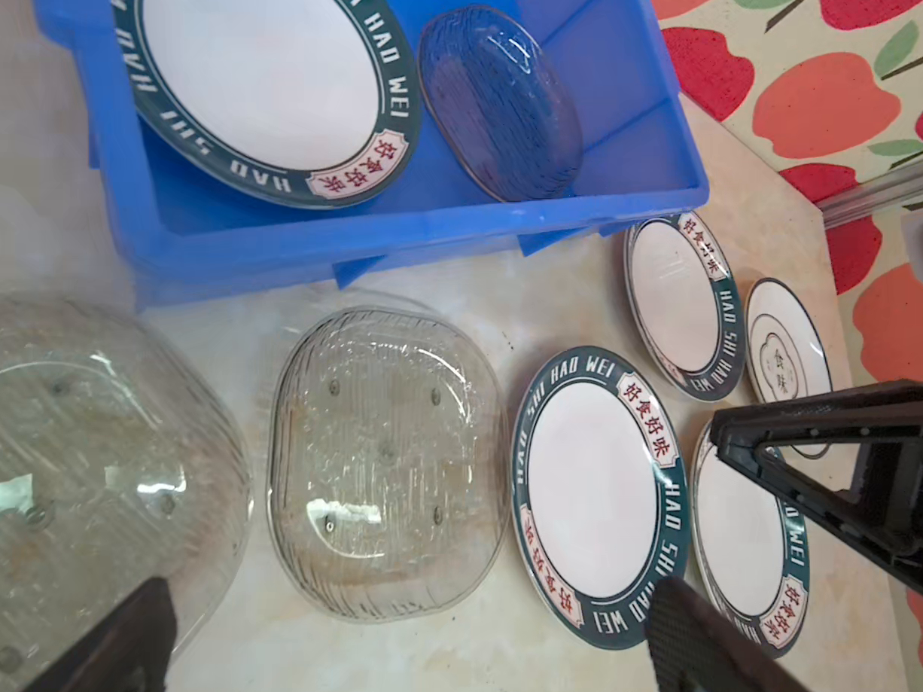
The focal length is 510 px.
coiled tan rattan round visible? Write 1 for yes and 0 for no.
0
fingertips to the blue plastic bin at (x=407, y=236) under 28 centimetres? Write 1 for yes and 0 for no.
1
